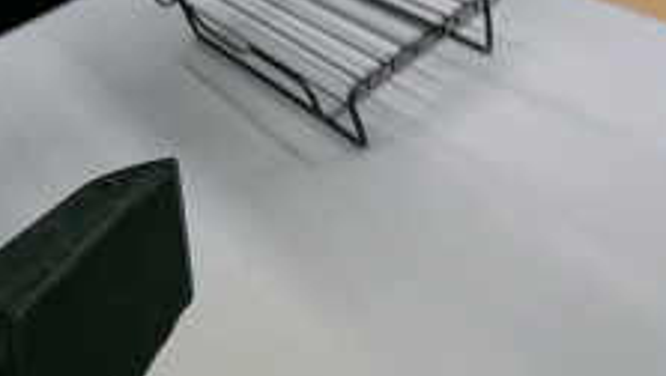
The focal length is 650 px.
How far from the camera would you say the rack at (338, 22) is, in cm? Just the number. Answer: 46.0
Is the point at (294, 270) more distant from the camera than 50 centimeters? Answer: No
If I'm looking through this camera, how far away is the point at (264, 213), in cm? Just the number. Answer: 35.2
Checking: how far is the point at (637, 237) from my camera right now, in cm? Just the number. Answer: 28.0
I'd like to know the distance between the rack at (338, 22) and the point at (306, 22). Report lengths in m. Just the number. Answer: 0.026
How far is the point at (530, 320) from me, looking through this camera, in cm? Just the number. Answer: 26.9
